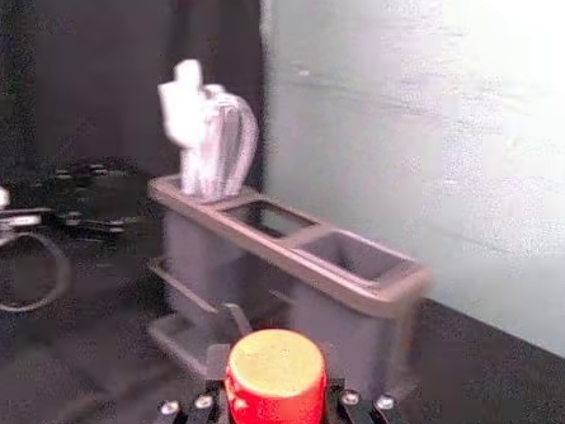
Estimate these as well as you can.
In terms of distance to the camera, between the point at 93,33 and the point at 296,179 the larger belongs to the point at 296,179.
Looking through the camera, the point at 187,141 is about 394 millimetres away.
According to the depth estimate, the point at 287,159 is 1069 millimetres from the camera.
